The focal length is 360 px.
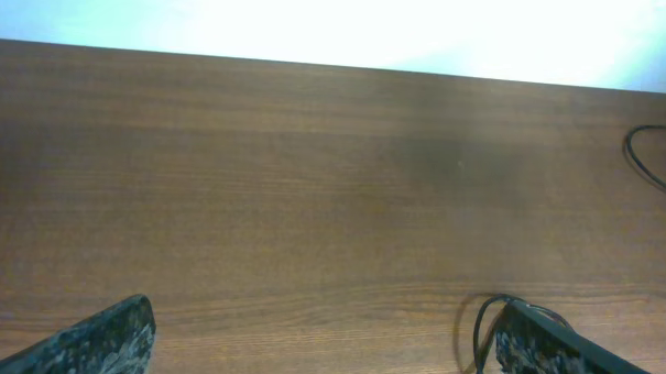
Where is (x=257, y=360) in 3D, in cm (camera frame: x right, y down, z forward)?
(-8.2, 18.8, 38.4)

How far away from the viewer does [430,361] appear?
41.5 centimetres

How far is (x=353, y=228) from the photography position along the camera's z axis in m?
0.482

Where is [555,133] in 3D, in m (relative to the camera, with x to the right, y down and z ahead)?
(0.405, -0.097, 0.647)

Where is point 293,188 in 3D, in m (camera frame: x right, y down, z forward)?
(-0.055, 0.002, 0.495)

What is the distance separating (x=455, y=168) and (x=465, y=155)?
3.5cm

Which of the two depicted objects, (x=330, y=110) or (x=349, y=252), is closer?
(x=349, y=252)

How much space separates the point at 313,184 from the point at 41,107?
1.274ft

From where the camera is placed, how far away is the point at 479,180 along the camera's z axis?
0.561 meters

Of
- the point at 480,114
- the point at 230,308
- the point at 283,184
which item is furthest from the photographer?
the point at 480,114

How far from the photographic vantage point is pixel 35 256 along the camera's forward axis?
0.395 metres

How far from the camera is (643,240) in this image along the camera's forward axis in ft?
1.841

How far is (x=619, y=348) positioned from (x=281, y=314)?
0.447m

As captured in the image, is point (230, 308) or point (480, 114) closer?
point (230, 308)

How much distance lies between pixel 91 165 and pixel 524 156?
65.4cm

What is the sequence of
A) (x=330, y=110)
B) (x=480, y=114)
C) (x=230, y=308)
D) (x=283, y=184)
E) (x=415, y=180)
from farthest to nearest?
(x=480, y=114)
(x=330, y=110)
(x=415, y=180)
(x=283, y=184)
(x=230, y=308)

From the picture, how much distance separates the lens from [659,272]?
0.536 metres

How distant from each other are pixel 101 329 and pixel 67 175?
0.475 metres

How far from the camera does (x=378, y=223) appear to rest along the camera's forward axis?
1.617 feet

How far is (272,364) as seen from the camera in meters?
0.385

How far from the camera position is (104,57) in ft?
1.799

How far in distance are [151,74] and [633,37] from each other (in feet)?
2.695

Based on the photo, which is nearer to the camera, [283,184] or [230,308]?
[230,308]
